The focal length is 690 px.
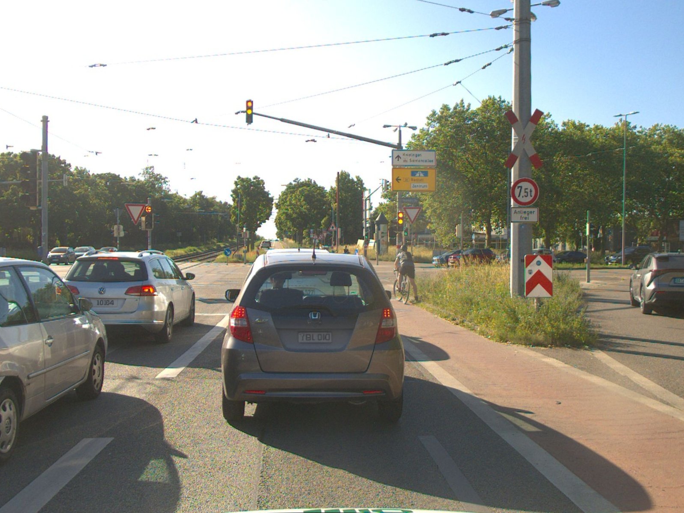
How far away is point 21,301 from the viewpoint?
5.40 m

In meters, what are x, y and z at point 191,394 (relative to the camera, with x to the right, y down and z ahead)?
(-1.63, 1.42, 7.41)

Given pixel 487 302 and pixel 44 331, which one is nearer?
pixel 44 331

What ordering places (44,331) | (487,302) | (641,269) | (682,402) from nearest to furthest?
(44,331) → (682,402) → (487,302) → (641,269)

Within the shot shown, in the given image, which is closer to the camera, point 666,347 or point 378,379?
point 378,379

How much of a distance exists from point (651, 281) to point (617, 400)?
11.7m

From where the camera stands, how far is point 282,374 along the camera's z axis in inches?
230

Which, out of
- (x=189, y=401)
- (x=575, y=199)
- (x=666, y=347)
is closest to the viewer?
(x=189, y=401)

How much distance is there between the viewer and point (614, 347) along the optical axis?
1198cm

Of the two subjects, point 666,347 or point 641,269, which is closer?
point 666,347

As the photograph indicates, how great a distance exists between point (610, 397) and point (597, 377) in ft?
4.26

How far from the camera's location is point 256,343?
590 centimetres

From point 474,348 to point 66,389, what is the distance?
283 inches

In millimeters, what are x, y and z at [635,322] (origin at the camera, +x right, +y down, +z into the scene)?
(6830, 1463, 16270)

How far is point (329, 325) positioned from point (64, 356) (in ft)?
7.62

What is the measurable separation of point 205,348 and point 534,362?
4.97 meters

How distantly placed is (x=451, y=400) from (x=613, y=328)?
8.84 m

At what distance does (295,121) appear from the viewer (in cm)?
2775

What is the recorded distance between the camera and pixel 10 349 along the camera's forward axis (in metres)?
4.91

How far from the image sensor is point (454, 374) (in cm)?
900

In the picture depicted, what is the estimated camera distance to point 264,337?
5.90m

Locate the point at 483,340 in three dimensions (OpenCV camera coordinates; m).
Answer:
(2.58, 1.46, 12.65)

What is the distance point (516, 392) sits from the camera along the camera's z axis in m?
7.85
